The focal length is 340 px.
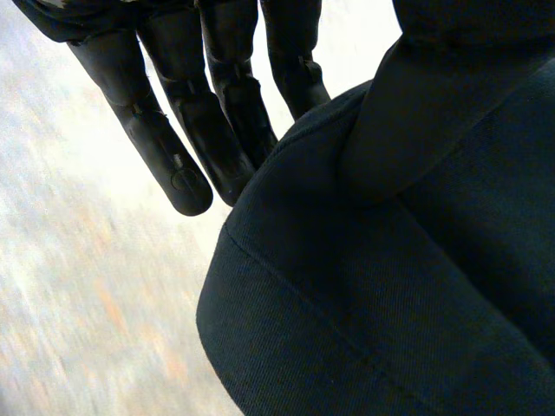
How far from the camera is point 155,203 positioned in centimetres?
67.9

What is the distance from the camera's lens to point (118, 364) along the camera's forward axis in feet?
2.035

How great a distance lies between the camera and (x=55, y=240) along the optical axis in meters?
0.651

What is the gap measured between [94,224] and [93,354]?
24.3 cm

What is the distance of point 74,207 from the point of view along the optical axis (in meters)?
0.662

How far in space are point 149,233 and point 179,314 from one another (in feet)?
0.549

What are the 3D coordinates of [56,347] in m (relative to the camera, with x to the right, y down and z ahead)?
(-0.411, 0.255, 0.626)

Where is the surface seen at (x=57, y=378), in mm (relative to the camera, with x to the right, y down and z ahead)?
(-403, 307, 616)

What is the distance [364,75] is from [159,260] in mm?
634

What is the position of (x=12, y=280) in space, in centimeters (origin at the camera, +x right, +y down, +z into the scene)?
(-50.1, 13.1, 63.6)

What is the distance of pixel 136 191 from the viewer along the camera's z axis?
676 millimetres

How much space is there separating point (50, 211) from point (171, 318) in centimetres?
31.4

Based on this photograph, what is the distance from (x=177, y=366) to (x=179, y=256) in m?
0.201

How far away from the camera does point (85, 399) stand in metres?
0.608

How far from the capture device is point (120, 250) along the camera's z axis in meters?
0.662

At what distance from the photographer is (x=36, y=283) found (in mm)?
639

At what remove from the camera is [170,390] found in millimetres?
601

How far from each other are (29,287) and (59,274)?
57mm
